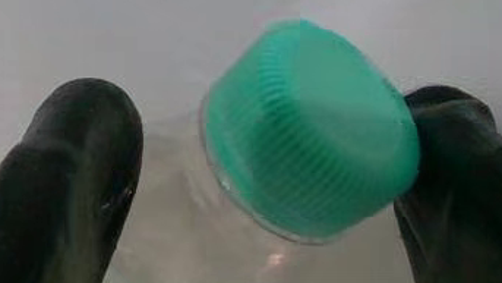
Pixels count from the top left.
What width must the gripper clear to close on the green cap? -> about 0.030 m
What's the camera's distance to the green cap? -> about 0.080 m
